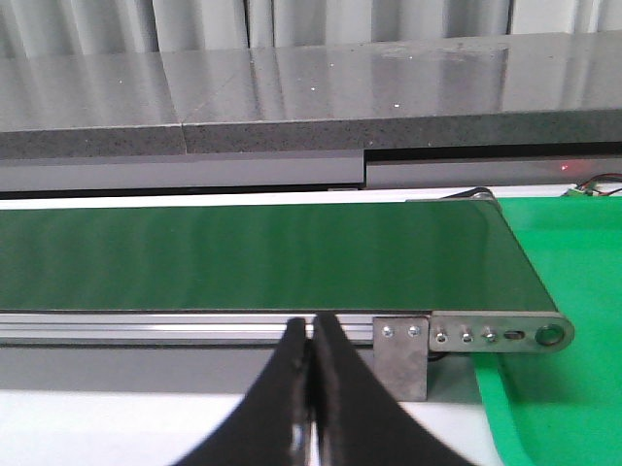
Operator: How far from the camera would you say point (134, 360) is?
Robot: roughly 36.6 cm
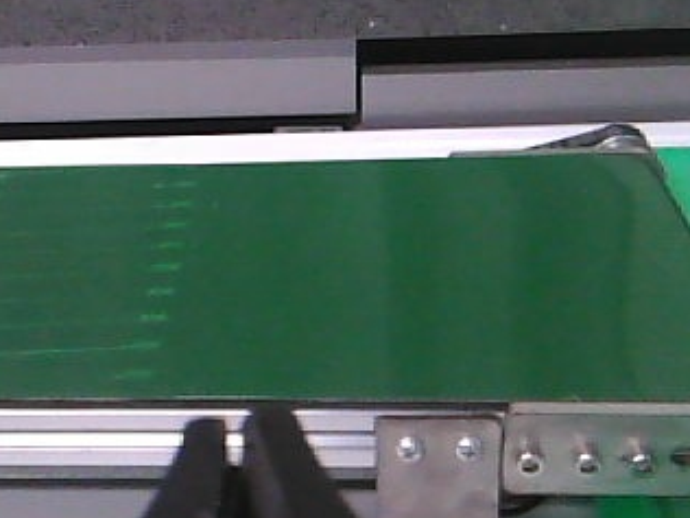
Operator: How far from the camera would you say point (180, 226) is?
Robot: roughly 37.5 cm
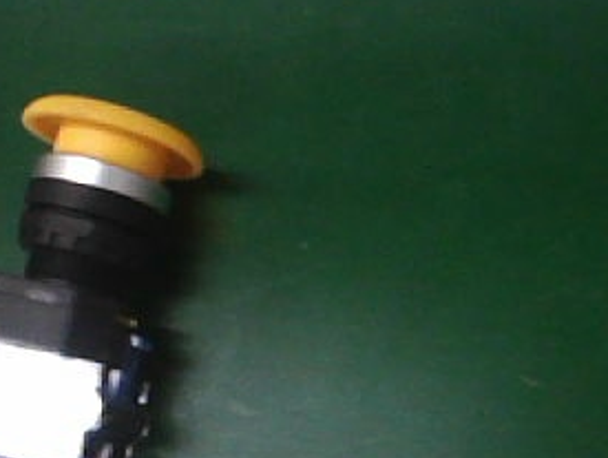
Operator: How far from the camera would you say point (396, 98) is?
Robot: roughly 24.9 cm
